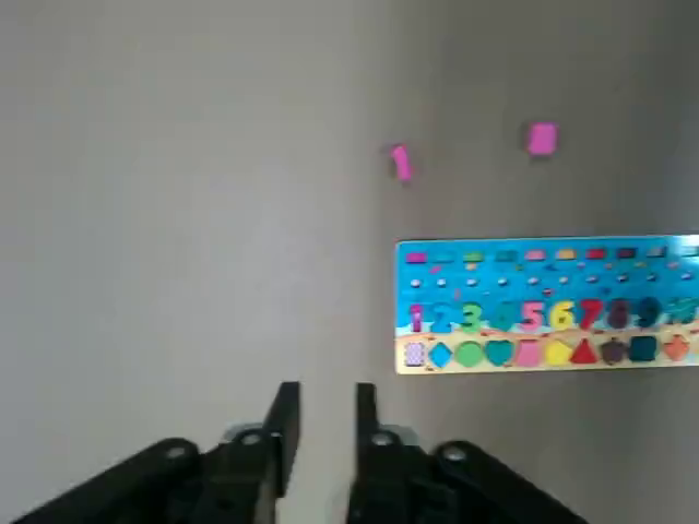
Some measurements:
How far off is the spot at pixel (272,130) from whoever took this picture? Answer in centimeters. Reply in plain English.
The camera is separated from the spot at pixel (272,130) by 49 cm.
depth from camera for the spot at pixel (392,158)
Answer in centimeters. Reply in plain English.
The camera is separated from the spot at pixel (392,158) by 50 cm.
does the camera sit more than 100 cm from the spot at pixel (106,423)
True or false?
False.
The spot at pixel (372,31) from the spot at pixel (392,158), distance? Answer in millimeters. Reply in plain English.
The vector from the spot at pixel (372,31) to the spot at pixel (392,158) has a length of 140 mm.
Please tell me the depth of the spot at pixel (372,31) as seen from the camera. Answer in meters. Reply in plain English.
Looking through the camera, the spot at pixel (372,31) is about 0.47 m away.
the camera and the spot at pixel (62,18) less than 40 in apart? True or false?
True.
